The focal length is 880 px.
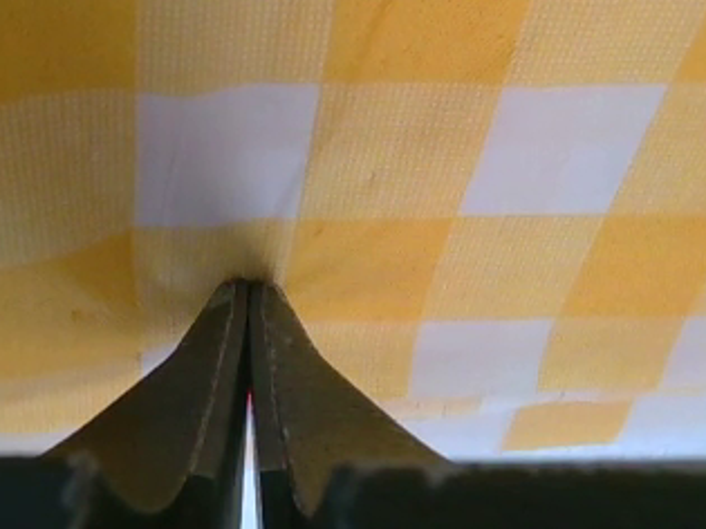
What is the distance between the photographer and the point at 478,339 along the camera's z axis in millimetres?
156

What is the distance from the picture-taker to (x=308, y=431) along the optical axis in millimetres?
82

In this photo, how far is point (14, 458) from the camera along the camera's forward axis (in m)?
0.031

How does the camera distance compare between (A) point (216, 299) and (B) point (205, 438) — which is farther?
(A) point (216, 299)

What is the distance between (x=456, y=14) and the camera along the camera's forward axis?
4.21 inches

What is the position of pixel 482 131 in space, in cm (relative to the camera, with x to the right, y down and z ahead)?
(1.7, -1.8, 12.2)

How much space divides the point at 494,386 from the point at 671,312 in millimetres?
34

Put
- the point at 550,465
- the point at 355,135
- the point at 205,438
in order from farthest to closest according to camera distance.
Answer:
the point at 355,135, the point at 205,438, the point at 550,465

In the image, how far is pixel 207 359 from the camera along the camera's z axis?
102 mm

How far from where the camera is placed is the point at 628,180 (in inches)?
5.27

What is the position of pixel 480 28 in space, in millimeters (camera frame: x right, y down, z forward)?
(16, -30, 109)

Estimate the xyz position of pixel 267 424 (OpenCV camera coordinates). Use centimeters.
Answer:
(-0.9, 1.6, 8.6)

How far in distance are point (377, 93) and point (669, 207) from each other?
5.5cm

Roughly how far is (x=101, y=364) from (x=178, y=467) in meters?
0.076

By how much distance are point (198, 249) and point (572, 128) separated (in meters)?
0.057

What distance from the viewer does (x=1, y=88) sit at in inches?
3.94

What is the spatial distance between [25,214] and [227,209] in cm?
2.8

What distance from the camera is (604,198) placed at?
0.136m

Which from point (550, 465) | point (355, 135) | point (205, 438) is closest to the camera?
point (550, 465)

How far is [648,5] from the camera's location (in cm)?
11.2

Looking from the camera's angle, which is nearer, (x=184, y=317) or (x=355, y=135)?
(x=355, y=135)

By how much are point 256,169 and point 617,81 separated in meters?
0.051
